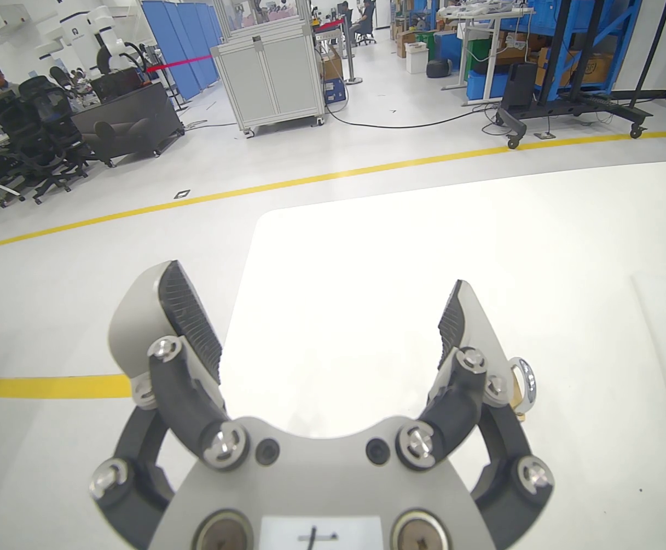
From the surface at (185, 258) to the surface at (317, 419) it is 1.589 m.
Comparing how far the surface at (375, 212) and the surface at (185, 258) are from the camera, the nearer is the surface at (375, 212).
The depth at the surface at (116, 125) is 2.737 m.
Looking through the camera, the surface at (485, 199) is about 0.406 m away.
The surface at (288, 78) has a depth from the camera of 2.447 m.
